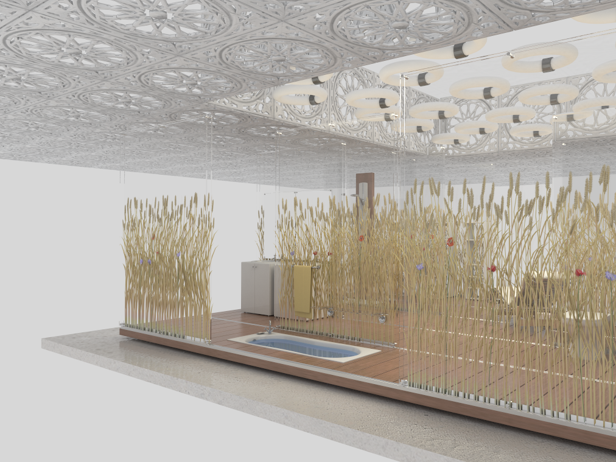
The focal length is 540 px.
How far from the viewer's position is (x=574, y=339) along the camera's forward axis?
3638 mm

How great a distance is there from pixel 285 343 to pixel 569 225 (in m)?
3.71

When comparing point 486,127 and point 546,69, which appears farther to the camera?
point 486,127

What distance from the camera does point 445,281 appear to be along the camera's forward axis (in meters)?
4.23

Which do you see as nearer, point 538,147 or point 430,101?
point 538,147

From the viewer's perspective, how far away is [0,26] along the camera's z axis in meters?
3.99

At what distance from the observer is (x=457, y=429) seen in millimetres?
3979

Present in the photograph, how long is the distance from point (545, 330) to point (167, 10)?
11.2 feet

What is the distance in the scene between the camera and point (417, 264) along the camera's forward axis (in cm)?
439

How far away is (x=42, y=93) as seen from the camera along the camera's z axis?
5933mm

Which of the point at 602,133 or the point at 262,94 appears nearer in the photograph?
the point at 602,133

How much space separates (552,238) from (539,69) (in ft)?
3.90

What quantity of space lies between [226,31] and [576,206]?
2804mm

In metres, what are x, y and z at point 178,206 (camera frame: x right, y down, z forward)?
(-1.54, -0.29, 6.43)

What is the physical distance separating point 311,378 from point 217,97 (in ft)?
10.6

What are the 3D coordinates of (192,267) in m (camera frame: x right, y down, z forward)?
(-1.34, 0.42, 6.25)

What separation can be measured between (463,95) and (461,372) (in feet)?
6.97

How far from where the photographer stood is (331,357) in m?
5.72

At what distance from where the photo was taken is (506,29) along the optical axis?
13.1 feet

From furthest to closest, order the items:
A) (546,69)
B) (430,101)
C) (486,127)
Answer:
(430,101)
(486,127)
(546,69)

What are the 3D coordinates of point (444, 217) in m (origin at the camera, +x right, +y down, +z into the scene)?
(1.07, -0.11, 4.24)

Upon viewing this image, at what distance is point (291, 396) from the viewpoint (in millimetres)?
4749

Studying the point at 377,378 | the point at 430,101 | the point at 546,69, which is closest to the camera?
the point at 546,69
